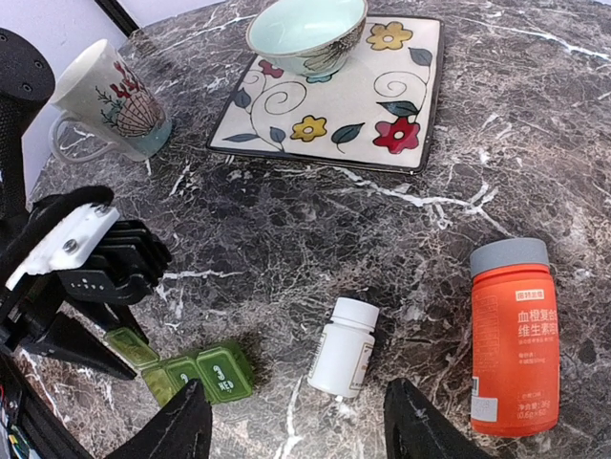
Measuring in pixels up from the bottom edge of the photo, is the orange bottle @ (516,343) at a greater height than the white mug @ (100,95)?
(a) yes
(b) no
(b)
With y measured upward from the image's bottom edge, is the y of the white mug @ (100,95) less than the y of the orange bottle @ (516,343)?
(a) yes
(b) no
(b)
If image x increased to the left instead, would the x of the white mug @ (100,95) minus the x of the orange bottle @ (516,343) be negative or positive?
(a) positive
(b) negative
(a)
